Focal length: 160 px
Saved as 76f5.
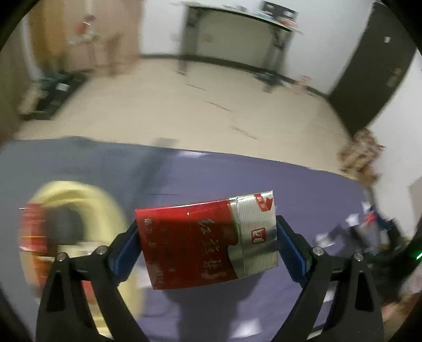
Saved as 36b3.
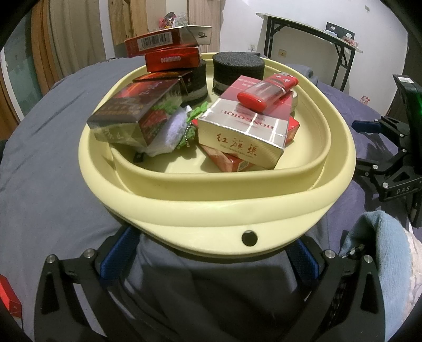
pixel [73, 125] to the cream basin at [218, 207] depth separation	4 in
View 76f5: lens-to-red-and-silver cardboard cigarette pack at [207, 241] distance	3 in
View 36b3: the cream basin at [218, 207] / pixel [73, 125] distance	9 in
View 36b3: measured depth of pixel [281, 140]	3 in
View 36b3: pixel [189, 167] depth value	5 in
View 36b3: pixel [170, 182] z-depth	3 in
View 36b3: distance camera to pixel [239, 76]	5 in
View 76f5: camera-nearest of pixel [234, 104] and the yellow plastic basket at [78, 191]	the yellow plastic basket at [78, 191]
